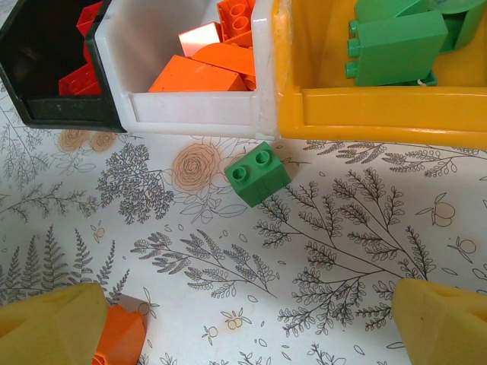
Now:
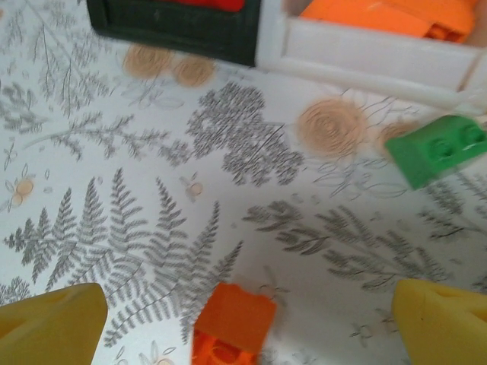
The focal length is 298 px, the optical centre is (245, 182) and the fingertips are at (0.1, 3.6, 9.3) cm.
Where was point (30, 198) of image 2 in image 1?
out of view
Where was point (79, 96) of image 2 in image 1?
[28, 173]
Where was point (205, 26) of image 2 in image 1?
[88, 109]
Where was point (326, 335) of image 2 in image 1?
[184, 339]
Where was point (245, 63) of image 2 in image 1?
[120, 130]
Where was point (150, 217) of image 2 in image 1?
[69, 260]
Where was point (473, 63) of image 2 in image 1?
[250, 103]
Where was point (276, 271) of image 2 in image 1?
[151, 290]
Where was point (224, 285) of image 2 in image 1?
[111, 307]
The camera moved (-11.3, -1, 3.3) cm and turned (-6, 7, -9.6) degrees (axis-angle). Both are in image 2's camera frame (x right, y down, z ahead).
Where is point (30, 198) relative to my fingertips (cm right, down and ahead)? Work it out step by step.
Match in image 1: out of view, so can't triangulate
Estimated depth ≈ 20.2 cm
Right of the camera ≈ -14.8 cm
Down from the camera ≈ 1.1 cm
From the fingertips = (right, down, depth) − fingertips = (-14.8, 1.1, 20.2) − (0.1, 3.6, 9.3) = (-14.9, -2.5, 10.9) cm
If I closed now, would that point be between the fingertips? no
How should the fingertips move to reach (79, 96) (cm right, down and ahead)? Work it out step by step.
Match in image 1: (28, 173)
Lens distortion: small
Without the rotation = (28, 173) rotated by (6, -7, 9.6) degrees = (-30, 95)
Disparity in x = -30 − 79 = -109 px
Pixels from centre = -30 − 245 = -275 px
Depth = (focal length × move right − pixels from centre × move ahead) ÷ disparity = (298 × (-11.3) − (-275) × 3.3) ÷ (-109) = (-3367.4 − (-907.5)) ÷ (-109) = -2459.9 ÷ (-109) = 22.6 cm
Right of the camera ≈ -12.8 cm
Down from the camera ≈ -6.6 cm
From the fingertips = (right, down, depth) − fingertips = (-12.8, -6.6, 22.6) − (0.1, 3.6, 9.3) = (-12.9, -10.2, 13.3) cm
If I closed now, would that point be between the fingertips? no
